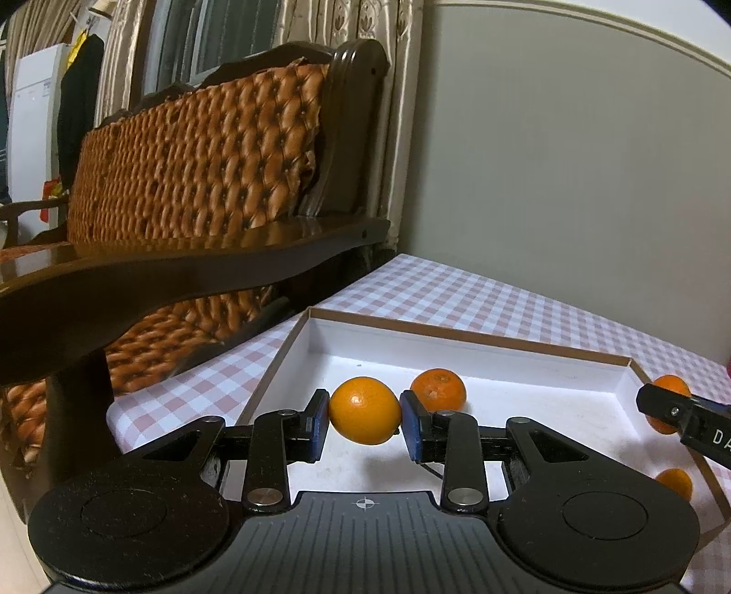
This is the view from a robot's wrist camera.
how far is it the spot at column 197, row 122 to the spot at column 328, row 407
Answer in centimeters.
76 cm
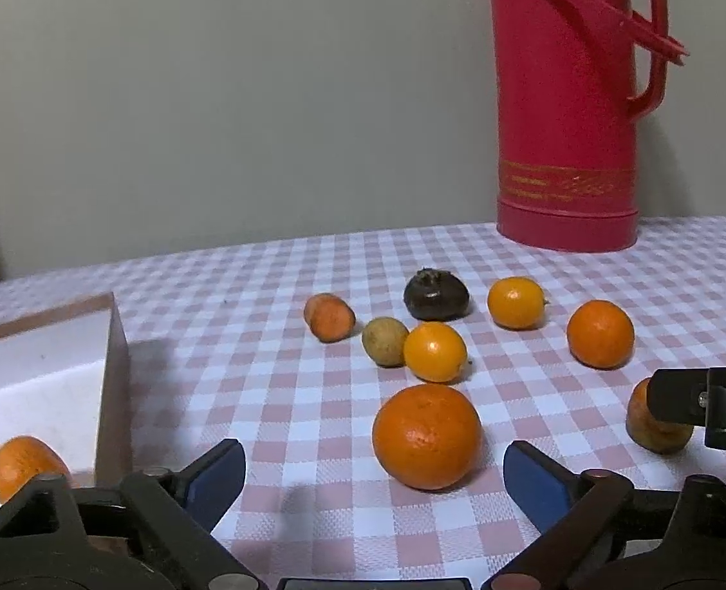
how far is it the spot at column 387, row 440 to the spot at column 255, row 111
Answer in centimeters.
45 cm
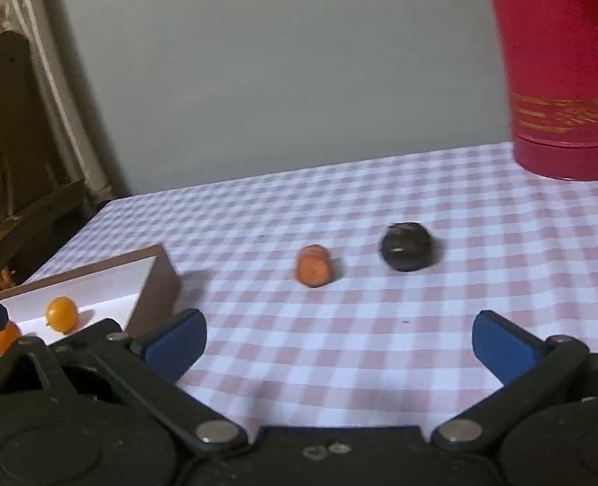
how far is it the spot at column 374, row 14 to the spot at column 173, row 172
Answer in centimeters.
44 cm
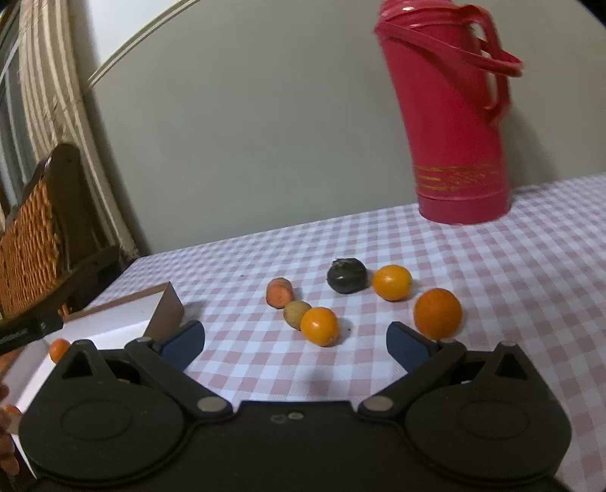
how far is it the spot at column 248, row 147 to the spot at column 244, row 222
Answer in centimeters.
16 cm
